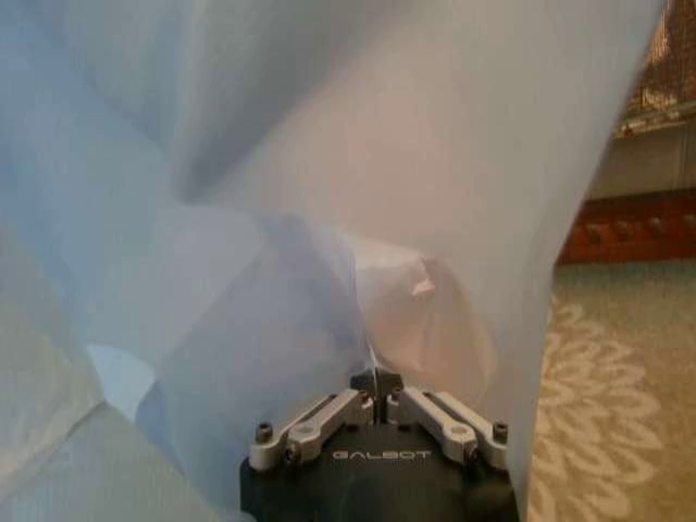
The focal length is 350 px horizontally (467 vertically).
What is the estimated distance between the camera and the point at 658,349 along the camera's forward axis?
0.532m

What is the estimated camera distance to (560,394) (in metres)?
0.543

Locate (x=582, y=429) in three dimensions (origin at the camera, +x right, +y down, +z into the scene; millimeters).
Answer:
(326, 171, 496)

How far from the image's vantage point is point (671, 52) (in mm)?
399

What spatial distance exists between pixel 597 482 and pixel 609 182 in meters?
0.332

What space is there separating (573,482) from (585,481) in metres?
0.014

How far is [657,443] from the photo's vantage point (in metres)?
0.450

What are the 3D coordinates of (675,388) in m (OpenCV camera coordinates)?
(0.450, 0.126, 0.487)

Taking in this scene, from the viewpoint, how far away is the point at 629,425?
1.564ft

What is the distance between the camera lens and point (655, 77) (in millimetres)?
410

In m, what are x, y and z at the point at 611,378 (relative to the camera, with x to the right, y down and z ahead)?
(0.393, 0.126, 0.529)

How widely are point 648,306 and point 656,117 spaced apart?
0.282 metres

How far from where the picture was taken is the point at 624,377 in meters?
0.522

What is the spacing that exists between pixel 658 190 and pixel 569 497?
36.5 centimetres

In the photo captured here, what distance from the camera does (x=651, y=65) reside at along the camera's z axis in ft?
1.343

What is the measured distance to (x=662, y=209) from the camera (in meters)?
0.528
